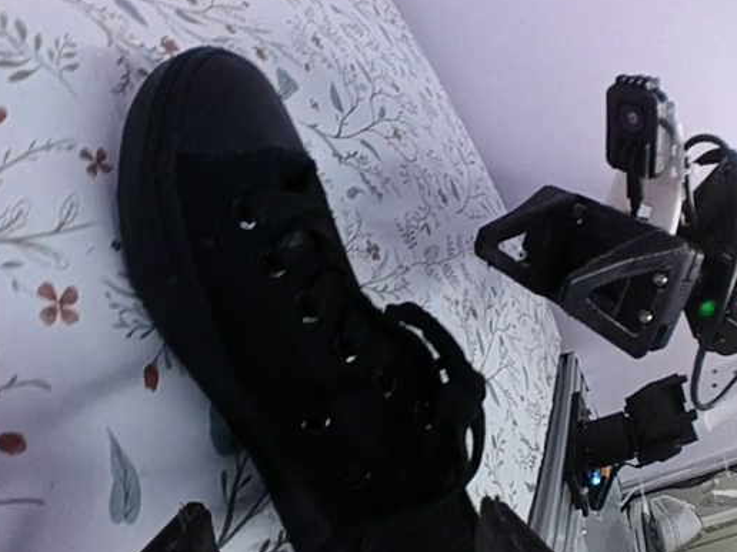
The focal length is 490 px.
hey which is further back, the shoe at (306, 330) or the point at (39, 387)
Answer in a sentence.
=> The shoe at (306, 330) is the farther one.
hey which is further back, the point at (666, 514) or the point at (636, 139)
Answer in a sentence.
=> The point at (666, 514) is the farther one.
hey which is further back, the point at (674, 291) or the point at (677, 528)
Answer in a sentence.
=> The point at (677, 528) is the farther one.
hey which is further back, the point at (324, 49) or the point at (204, 417)
Answer in a sentence.
=> The point at (324, 49) is the farther one.
Can you measure the point at (666, 514) to the shoe at (306, 330)? I need it in inches. Tell me briefly.
=> 36.1 inches or so.
